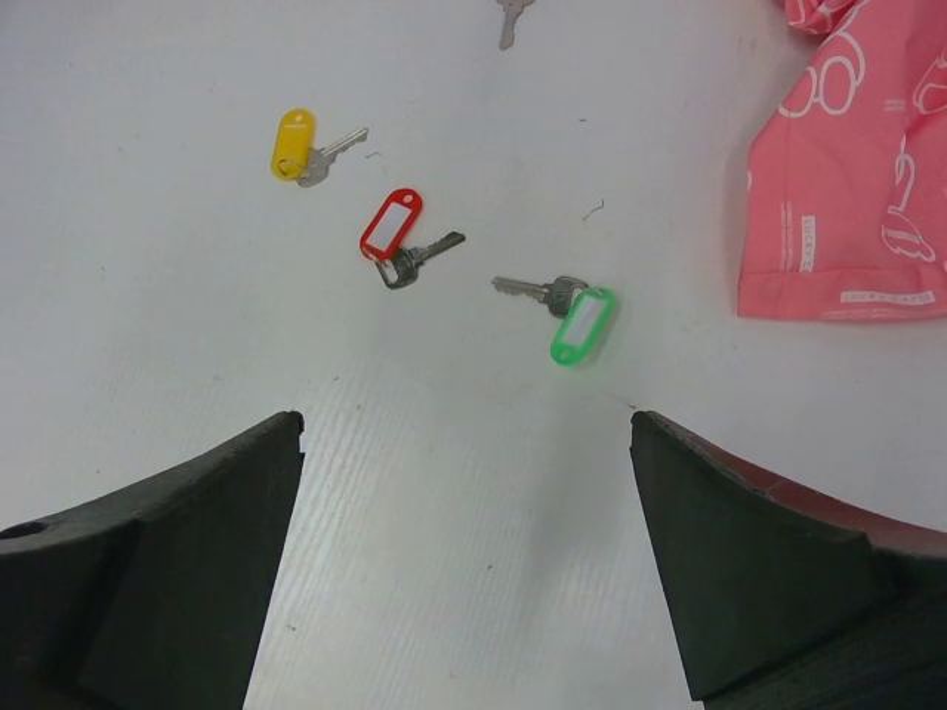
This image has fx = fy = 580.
1. Which way should I jog the tool to line it up with the green-tagged key @ x=583, y=326, left or right?
Right
2. Tell me if the tool tip is pointed at the red-tagged key @ x=400, y=213 with no more than 4 centimeters of miss. True or false?
False
3. Test item: indicate whether the yellow tag is located left or right of the gripper.
Left
4. What forward distance along the tool axis separates the fingertips from the yellow tag in cm?
25.0 centimeters
5. Would a 5 centimeters advance of the TCP along its approach vector fall short of the green-tagged key @ x=583, y=326? True or false?
True
